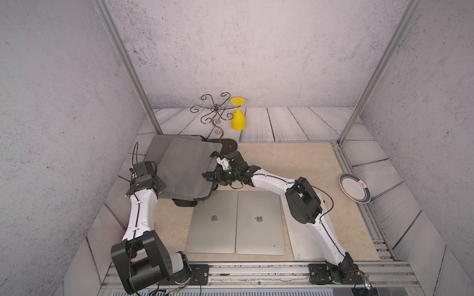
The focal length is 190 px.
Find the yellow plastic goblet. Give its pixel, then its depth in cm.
(238, 119), 101.0 cm
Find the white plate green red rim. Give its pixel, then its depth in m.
(355, 188), 1.022 m
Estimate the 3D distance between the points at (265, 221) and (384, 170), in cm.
63.2
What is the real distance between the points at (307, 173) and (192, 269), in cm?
76.1
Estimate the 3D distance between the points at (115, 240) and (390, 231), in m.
1.232
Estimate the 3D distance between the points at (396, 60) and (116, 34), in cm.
121.1
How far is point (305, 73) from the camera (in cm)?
93.2
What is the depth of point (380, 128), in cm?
92.8
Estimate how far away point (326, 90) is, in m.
1.003
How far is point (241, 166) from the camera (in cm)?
78.8
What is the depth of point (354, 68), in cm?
91.2
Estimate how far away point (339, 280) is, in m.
0.651
